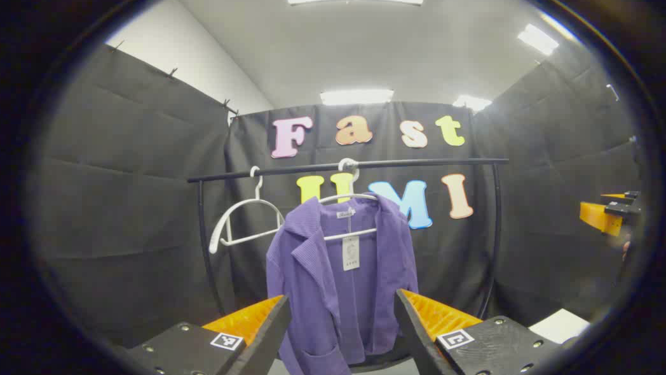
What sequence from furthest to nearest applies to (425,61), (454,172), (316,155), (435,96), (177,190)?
(435,96) → (425,61) → (316,155) → (454,172) → (177,190)

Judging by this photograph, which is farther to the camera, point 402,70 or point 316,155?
point 402,70

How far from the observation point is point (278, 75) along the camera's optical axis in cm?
265.9

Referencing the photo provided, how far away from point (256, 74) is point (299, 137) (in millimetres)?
2262

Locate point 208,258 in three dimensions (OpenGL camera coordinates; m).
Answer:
(-0.427, -0.269, -0.560)

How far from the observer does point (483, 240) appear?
0.96 m

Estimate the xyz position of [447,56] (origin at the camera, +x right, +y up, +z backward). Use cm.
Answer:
(139.0, 184.9, -169.7)

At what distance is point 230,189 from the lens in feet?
4.09

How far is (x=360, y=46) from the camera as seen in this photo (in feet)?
6.32

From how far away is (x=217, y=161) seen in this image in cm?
125.7

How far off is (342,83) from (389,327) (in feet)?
11.12

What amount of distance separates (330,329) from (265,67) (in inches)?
131.28

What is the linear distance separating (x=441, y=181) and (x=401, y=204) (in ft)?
1.00

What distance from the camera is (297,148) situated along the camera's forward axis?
53.34 inches

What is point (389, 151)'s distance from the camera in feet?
4.12

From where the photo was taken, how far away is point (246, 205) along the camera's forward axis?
1.19 m

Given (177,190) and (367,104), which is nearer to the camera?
(177,190)
